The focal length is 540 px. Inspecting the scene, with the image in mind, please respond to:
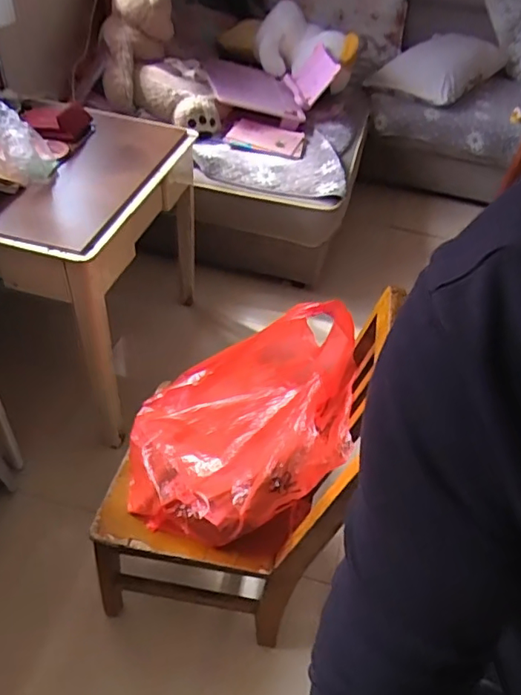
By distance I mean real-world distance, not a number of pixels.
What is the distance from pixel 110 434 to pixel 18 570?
1.304ft

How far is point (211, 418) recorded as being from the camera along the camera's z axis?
0.88 meters

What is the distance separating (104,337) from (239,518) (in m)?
0.64

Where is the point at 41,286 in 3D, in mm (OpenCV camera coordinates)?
(-460, -127, 1138)

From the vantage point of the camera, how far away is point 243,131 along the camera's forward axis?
6.818ft

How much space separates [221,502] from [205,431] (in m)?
0.12

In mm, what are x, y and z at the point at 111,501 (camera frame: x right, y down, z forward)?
(-258, 267, 941)

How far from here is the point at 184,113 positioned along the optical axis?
6.340 feet

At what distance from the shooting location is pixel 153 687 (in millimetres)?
1128

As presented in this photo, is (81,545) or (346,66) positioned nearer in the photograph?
(81,545)

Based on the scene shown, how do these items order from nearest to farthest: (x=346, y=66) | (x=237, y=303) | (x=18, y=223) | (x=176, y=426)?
(x=176, y=426) → (x=18, y=223) → (x=237, y=303) → (x=346, y=66)

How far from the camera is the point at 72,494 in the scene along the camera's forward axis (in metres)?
1.33

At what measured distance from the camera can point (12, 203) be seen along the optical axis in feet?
3.88

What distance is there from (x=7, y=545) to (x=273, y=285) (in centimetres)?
124.9

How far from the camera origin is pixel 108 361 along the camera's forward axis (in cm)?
136.6

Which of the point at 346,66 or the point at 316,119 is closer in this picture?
the point at 316,119

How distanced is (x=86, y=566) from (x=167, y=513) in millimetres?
518

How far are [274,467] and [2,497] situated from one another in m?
0.80

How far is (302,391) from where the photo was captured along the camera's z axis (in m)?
0.85

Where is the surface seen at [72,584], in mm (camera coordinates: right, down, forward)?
(-430, 542, 1239)

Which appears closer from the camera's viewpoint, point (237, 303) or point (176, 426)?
point (176, 426)

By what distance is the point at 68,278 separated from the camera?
3.641ft

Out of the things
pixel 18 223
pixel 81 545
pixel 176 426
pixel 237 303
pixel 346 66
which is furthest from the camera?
pixel 346 66
